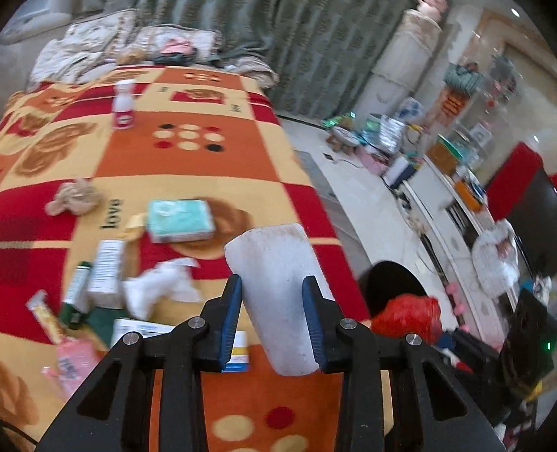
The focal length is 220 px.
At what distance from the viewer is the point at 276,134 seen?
1.724 feet

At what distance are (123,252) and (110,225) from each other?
0.071 m

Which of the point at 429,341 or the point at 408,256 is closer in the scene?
the point at 429,341

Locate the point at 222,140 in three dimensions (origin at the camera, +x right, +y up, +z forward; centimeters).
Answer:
(-11.5, 17.6, 42.5)

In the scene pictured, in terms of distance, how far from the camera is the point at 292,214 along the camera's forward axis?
355 millimetres

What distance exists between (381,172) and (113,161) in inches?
77.10

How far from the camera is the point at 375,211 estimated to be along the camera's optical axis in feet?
4.663

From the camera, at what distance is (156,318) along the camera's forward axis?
189 mm

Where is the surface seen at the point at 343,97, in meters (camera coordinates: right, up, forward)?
(0.706, 1.371, 2.027)

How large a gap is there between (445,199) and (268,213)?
1.568 metres

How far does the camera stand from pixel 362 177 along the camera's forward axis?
1.683 meters

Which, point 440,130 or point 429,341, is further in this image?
point 440,130

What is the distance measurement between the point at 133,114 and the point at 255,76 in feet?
3.067

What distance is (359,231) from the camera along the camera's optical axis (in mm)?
1204

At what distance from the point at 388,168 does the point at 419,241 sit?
73.4 centimetres

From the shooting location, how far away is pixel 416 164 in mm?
1582

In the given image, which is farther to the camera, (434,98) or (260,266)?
(434,98)

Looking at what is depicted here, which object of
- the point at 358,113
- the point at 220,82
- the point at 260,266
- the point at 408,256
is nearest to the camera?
the point at 260,266

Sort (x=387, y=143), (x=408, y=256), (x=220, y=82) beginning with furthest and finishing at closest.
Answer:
(x=387, y=143) → (x=408, y=256) → (x=220, y=82)

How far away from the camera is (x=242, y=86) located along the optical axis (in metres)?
0.721

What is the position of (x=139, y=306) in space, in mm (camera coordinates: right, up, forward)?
(-131, -77, 171)

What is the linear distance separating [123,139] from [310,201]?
385 millimetres

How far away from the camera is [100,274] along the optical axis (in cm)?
16.0
